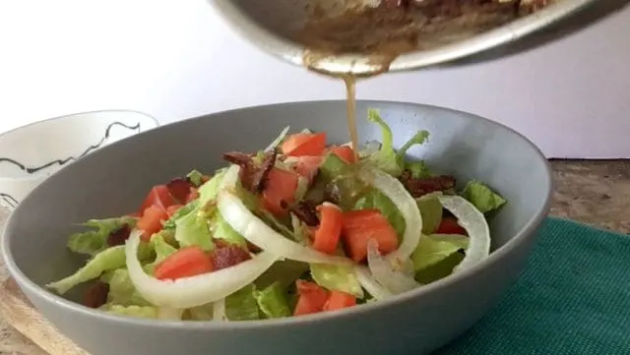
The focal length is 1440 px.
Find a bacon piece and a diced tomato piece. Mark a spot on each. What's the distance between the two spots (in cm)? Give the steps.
Bacon piece: pixel (426, 184), depth ≈ 62.3 cm
Diced tomato piece: pixel (183, 264), depth ≈ 56.8 cm
Difference across the image ≈ 10.5 cm
Depth difference = 62.3 − 56.8 = 5.5 cm
Total distance = √(difference across the image² + depth difference²) = √(10.5² + 5.5²) = 11.9 cm
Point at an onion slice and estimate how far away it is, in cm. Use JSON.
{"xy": [192, 284], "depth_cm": 55.3}
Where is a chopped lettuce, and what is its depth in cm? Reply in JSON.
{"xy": [93, 268], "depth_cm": 60.1}
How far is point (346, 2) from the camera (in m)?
0.610
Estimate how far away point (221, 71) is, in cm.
79.6
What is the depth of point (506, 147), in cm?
62.4
